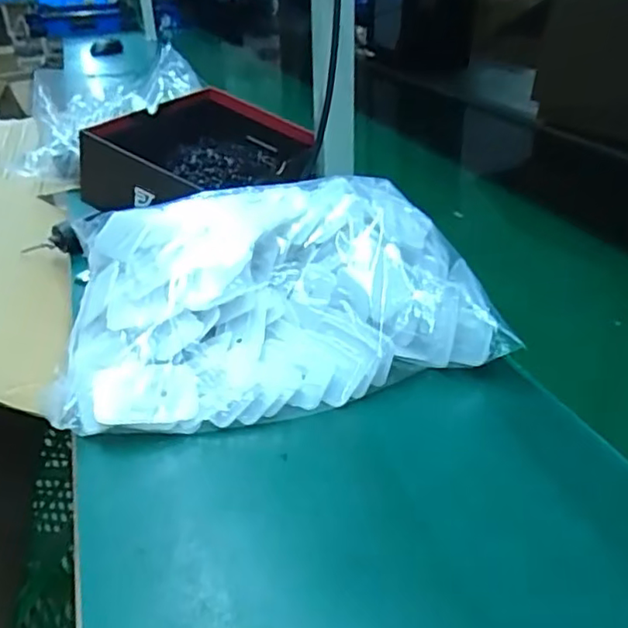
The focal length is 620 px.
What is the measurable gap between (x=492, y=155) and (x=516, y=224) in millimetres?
482

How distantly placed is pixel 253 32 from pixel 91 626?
2620mm

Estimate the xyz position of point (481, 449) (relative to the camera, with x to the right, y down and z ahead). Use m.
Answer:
(0.116, 0.094, 0.427)

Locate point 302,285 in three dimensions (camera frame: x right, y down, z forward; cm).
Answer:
(-0.9, -2.3, 50.5)

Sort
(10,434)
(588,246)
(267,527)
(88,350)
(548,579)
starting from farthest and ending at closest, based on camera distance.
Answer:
1. (588,246)
2. (10,434)
3. (88,350)
4. (267,527)
5. (548,579)

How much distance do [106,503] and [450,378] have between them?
27.0 cm

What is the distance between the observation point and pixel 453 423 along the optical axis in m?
0.452

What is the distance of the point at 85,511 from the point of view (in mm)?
382

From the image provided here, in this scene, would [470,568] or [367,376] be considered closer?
[470,568]

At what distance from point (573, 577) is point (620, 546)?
0.121 ft

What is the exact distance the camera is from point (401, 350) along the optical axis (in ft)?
1.614

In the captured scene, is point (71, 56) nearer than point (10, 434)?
No

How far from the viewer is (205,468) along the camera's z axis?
421mm

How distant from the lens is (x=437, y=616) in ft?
1.058

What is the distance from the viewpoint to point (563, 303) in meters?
0.824

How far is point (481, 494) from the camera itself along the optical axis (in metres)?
0.395

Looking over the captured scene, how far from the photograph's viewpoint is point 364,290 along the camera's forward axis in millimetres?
489

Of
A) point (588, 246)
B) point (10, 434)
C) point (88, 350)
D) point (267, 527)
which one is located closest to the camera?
point (267, 527)

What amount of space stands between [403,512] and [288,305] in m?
0.197

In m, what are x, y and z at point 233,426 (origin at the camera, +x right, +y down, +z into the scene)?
(-0.058, 0.081, 0.446)

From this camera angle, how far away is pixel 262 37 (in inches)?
100.03

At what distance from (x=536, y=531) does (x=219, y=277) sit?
288mm

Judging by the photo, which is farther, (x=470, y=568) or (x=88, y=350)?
(x=88, y=350)
